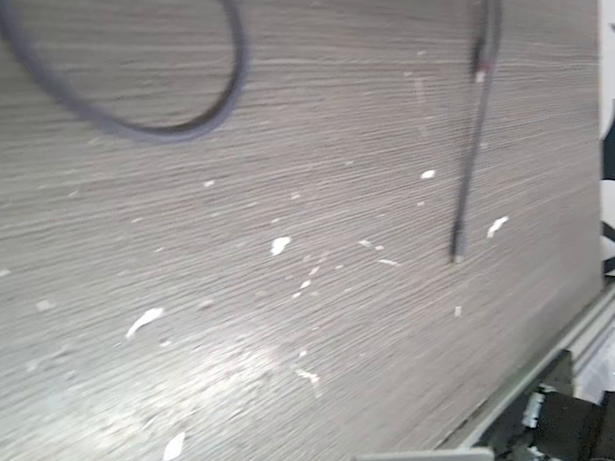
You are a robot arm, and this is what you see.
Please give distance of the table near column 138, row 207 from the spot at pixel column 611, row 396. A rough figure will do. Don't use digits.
Seventeen inches
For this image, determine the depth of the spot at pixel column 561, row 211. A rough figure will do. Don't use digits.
Twenty inches
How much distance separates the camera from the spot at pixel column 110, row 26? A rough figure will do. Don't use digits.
Nine inches
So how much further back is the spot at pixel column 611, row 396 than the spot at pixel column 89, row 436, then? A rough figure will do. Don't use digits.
Seven inches
